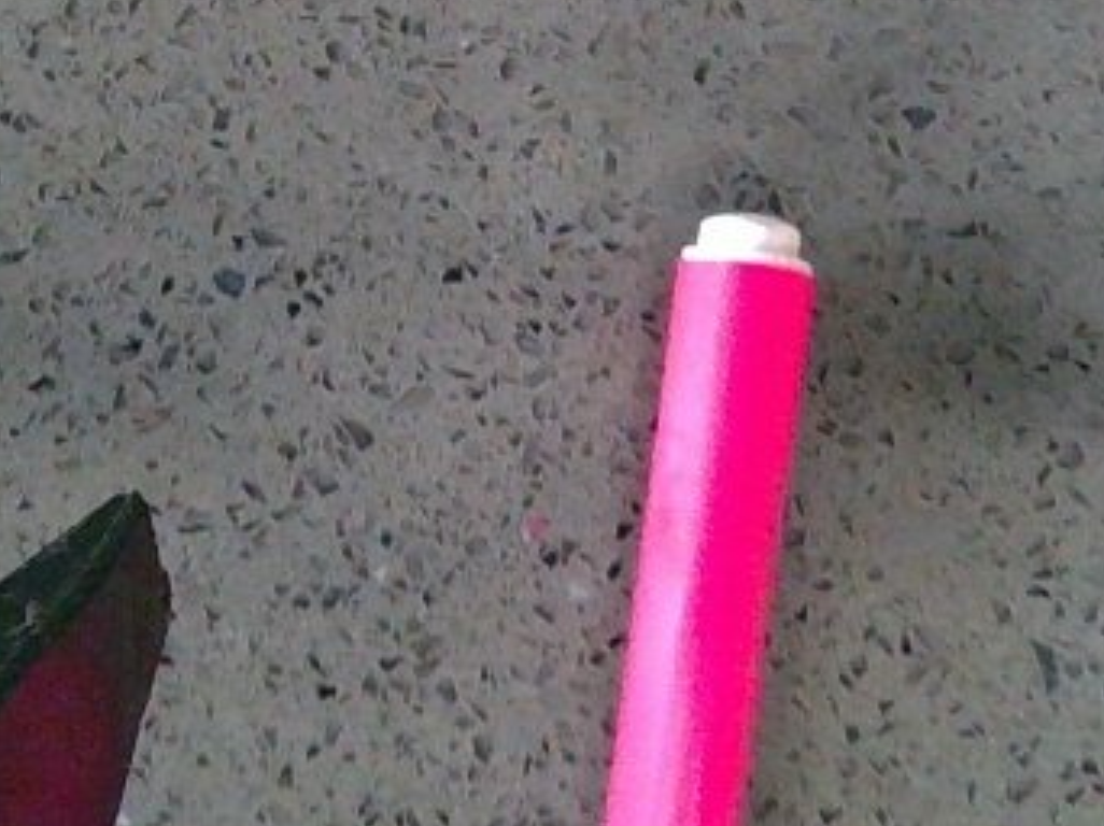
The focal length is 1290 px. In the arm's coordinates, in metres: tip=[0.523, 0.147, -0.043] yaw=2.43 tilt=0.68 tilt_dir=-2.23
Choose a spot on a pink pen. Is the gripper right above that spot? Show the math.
Pink pen: pixel (740, 285)
Spot straight below the gripper: (645, 515)
Offset right in the picture ≈ 0.010 m
Offset up in the picture ≈ 0.026 m
Picture right, in the arm's axes = (cos(yaw), sin(yaw)) = (cos(2.43), sin(2.43)) = (-0.757, 0.653)
Picture up, in the arm's axes = (-sin(yaw), cos(yaw)) = (-0.653, -0.757)
Move = offset right · picture right + offset up · picture up = 0.010 · (-0.757, 0.653) + 0.026 · (-0.653, -0.757) = (-0.025, -0.013) m
Goal = tip + move = (0.523, 0.147) + (-0.025, -0.013) = (0.498, 0.134) m
Distance to move = √((-0.025)² + (-0.013)²) = 0.028 m
Lined up (within 0.02 m)? 0.028 ≥ 0.02, so no
